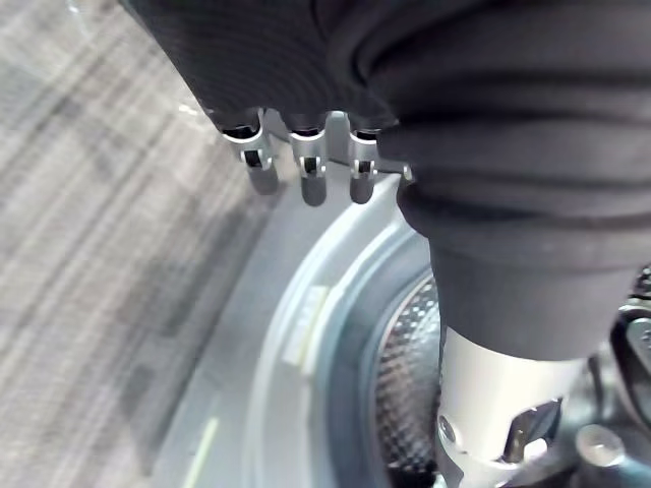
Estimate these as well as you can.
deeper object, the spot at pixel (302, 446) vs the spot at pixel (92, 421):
spot at pixel (92, 421)
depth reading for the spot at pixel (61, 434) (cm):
38.2
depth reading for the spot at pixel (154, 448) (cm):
44.7
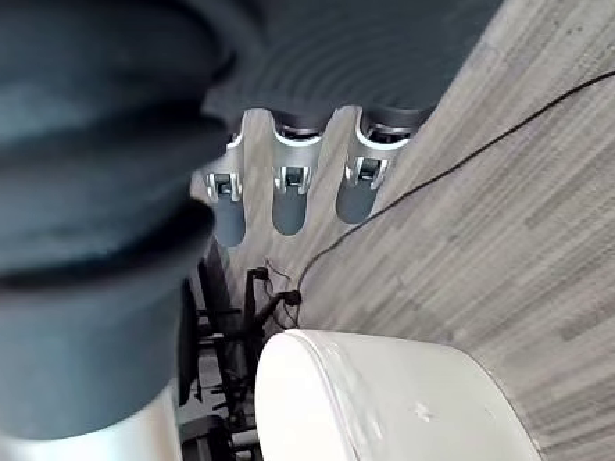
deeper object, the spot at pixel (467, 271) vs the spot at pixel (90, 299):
spot at pixel (467, 271)
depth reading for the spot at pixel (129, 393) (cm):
6.0
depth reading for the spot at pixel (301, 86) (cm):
7.3
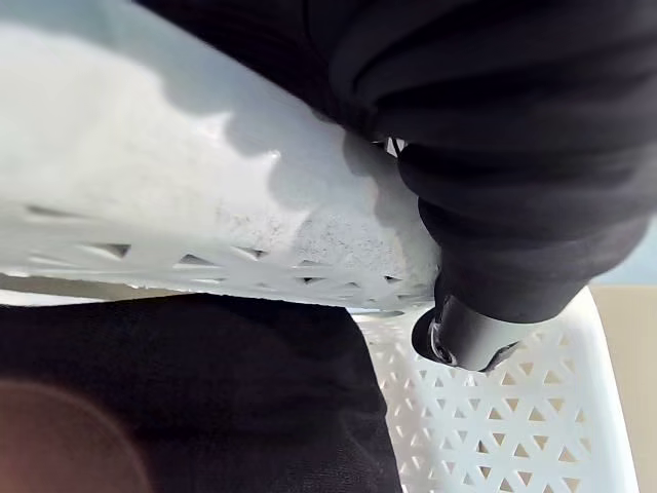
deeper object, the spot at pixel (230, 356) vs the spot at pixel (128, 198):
spot at pixel (230, 356)
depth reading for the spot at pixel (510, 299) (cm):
6.7
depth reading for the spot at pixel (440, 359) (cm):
9.7
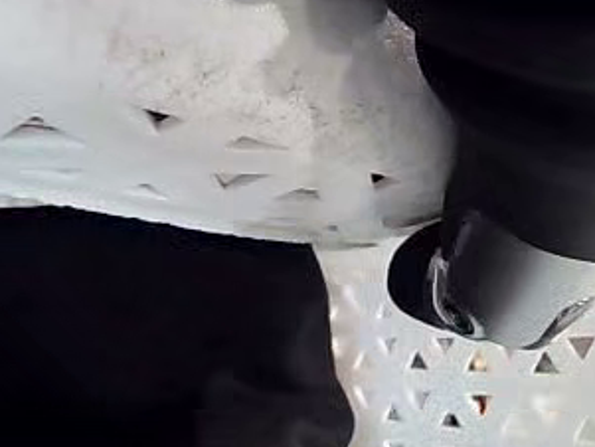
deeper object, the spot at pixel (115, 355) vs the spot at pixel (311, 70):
spot at pixel (115, 355)
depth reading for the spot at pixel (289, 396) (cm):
12.5
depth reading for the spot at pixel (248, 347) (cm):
12.4
